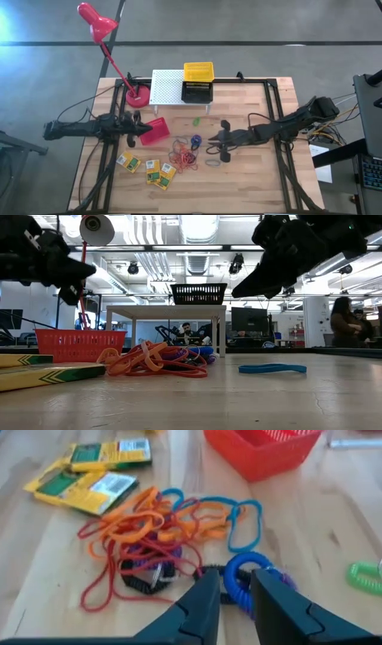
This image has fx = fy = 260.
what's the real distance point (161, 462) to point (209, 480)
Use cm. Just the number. 7.6
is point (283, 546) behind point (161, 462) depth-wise no
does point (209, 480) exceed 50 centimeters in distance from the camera no
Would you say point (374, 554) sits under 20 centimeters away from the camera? no
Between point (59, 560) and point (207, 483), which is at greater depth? point (207, 483)
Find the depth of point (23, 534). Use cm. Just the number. 29.5
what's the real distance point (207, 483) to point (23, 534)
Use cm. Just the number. 21.1
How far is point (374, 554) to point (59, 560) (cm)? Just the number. 31.2
